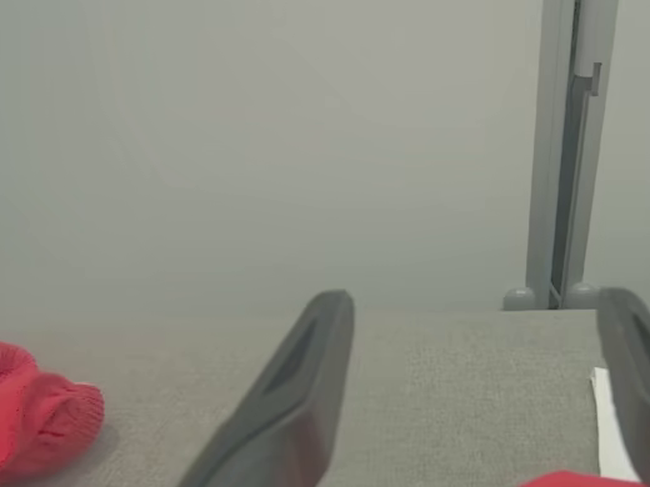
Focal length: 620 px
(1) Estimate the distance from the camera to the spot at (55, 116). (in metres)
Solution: About 0.685 m.
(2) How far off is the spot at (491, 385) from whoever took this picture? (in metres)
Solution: About 0.337 m.
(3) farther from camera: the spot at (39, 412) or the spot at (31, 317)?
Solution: The spot at (31, 317).
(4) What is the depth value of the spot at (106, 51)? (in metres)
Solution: About 0.645 m.
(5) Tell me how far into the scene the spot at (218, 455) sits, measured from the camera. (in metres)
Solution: About 0.077 m.
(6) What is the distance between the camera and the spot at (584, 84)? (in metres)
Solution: About 0.579 m.
